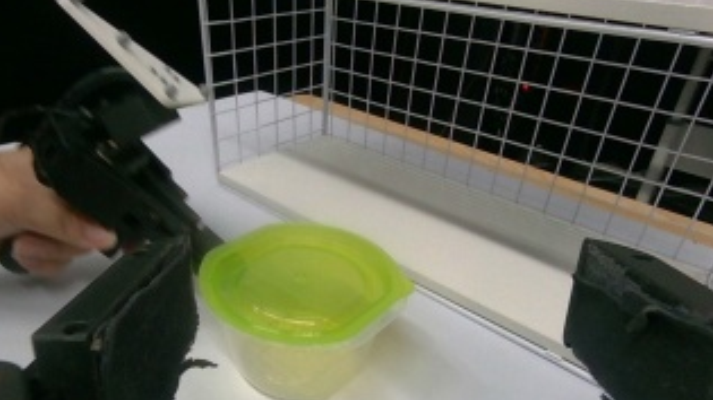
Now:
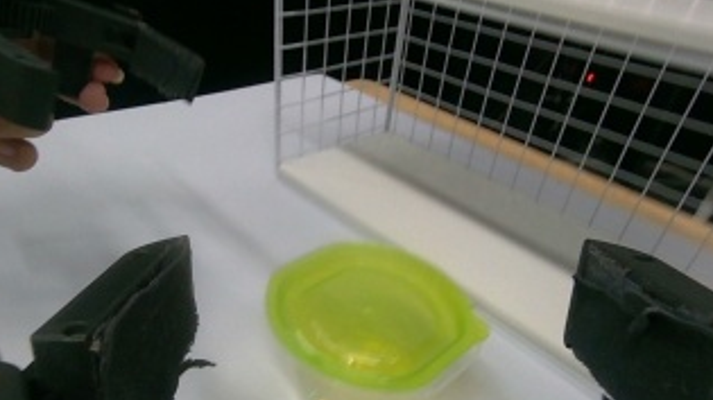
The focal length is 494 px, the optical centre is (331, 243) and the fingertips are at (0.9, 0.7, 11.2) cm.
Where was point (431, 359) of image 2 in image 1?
[358, 315]
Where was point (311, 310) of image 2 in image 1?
[246, 284]
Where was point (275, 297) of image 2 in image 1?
[210, 274]
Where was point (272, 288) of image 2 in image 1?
[208, 266]
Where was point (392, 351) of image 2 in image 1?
[322, 312]
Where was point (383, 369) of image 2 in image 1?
[314, 328]
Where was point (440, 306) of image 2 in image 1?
[368, 271]
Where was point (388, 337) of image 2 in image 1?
[319, 301]
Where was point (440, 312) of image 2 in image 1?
[368, 276]
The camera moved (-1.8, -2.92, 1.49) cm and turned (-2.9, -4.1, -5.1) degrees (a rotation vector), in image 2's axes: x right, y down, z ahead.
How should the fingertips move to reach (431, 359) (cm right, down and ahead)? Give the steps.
Same point in image 1: (358, 315)
Lens distortion: small
Without the rotation = (358, 315) rotated by (2.9, 4.1, 5.1) degrees = (388, 294)
Shift in y = 294 - 359 = -65 px
Pixels from centre = 294 - 243 = 51 px
Depth = (focal length * move down - pixels from centre * move ahead) / shift = (494 * (-2.92) - 51 * 1.49) / (-65) = (-1442.48 - 75.99) / (-65) = -1518.47 / (-65) = 23.4 cm
Right of the camera = (x - centre x) * depth / focal length = (431 - 331) * 23.4 / 494 = 4.7 cm
Down from the camera = (y - centre y) * depth / focal length = (359 - 243) * 23.4 / 494 = 5.5 cm
Offset = (right, down, depth) - fingertips = (4.7, 5.5, 23.4) - (0.9, 0.7, 11.2) = (3.8, 4.8, 12.2) cm
Between the fingers? no
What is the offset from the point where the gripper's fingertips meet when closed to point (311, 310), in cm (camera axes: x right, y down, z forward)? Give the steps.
Same point in image 1: (246, 284)
Lens distortion: small
Without the rotation = (246, 284) rotated by (2.9, 4.1, 5.1) degrees = (280, 253)
Shift in y = 253 - 310 = -57 px
Pixels from centre = 253 - 243 = 10 px
Depth = (focal length * move down - pixels from centre * move ahead) / shift = (494 * (-2.92) - 10 * 1.49) / (-57) = (-1442.48 - 14.9) / (-57) = -1457.38 / (-57) = 25.6 cm
Right of the camera = (x - centre x) * depth / focal length = (311 - 331) * 25.6 / 494 = -1.0 cm
Down from the camera = (y - centre y) * depth / focal length = (310 - 243) * 25.6 / 494 = 3.5 cm
Offset = (right, down, depth) - fingertips = (-1.0, 3.5, 25.6) - (0.9, 0.7, 11.2) = (-1.9, 2.8, 14.4) cm
Between the fingers? no
